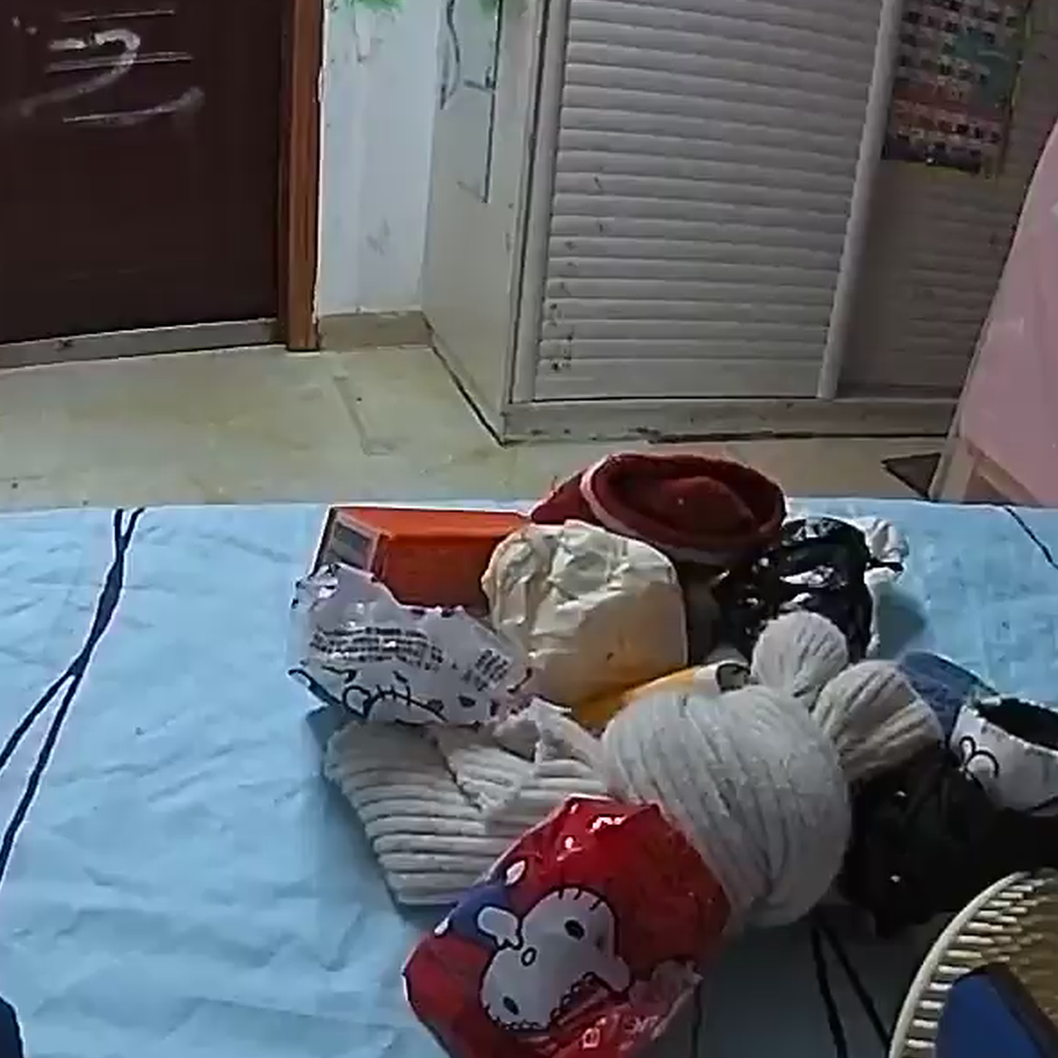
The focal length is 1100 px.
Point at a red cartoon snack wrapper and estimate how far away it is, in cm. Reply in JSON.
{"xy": [573, 985], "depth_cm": 20.7}
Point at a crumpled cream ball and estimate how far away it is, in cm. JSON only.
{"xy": [591, 608], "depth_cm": 27.8}
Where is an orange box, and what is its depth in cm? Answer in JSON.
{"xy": [421, 554], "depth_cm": 29.4}
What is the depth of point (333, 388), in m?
2.387
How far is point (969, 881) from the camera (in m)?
0.218
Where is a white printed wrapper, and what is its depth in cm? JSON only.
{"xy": [403, 661], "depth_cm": 26.3}
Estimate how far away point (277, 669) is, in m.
0.323
